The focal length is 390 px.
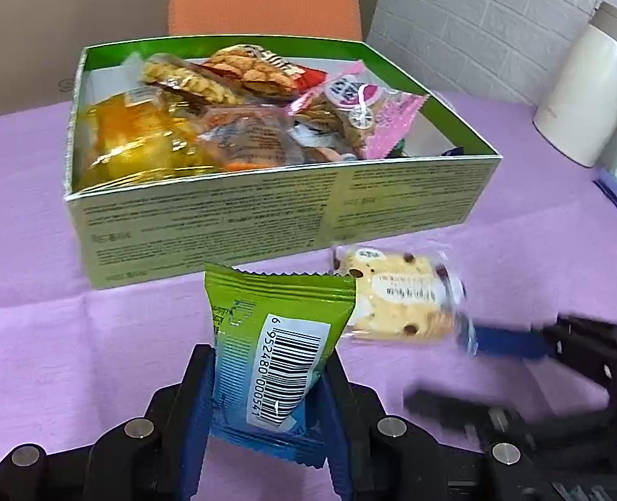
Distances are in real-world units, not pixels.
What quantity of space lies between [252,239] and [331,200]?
0.05m

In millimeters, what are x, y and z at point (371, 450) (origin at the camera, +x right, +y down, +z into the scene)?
(15, 43, 75)

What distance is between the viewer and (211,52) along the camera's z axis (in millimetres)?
309

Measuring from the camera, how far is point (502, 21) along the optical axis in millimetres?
618

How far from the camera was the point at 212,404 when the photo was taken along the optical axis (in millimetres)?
102

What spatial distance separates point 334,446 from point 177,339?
0.12 metres

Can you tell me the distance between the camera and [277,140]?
0.20 m

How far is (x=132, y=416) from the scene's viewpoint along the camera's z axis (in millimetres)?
150

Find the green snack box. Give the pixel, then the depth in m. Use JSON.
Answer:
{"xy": [282, 218], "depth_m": 0.206}

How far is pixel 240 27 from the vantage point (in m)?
0.55

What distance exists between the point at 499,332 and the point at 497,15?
0.74m

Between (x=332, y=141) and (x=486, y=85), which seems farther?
(x=486, y=85)

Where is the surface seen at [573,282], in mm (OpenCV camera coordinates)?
(243, 27, 290)

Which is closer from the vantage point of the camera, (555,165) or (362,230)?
(362,230)

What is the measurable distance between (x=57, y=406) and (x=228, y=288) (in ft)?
0.39

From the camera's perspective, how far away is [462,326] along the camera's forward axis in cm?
21.8

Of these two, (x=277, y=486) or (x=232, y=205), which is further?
(x=232, y=205)

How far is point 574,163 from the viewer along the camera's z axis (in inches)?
19.14

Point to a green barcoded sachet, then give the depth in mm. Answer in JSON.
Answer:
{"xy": [276, 349], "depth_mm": 100}
